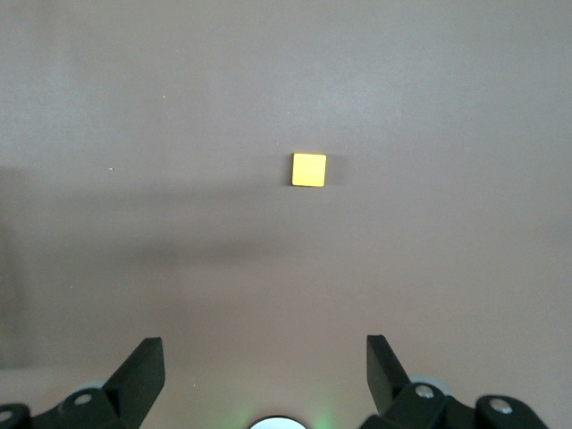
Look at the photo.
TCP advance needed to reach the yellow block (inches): 15.8
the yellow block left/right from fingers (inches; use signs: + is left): -1.9
